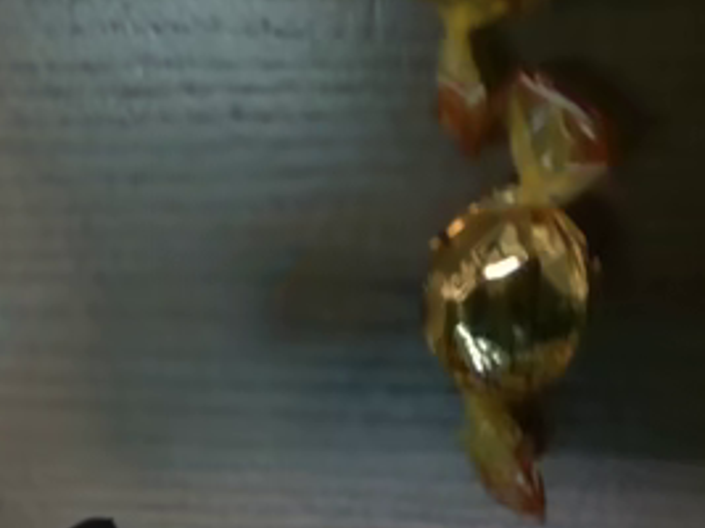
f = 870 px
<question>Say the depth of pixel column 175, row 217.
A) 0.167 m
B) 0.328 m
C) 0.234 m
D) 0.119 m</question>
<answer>D</answer>
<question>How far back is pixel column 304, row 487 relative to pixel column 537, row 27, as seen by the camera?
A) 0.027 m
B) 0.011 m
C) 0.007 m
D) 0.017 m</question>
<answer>A</answer>
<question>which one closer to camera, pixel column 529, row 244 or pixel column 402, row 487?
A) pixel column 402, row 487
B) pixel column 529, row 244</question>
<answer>B</answer>
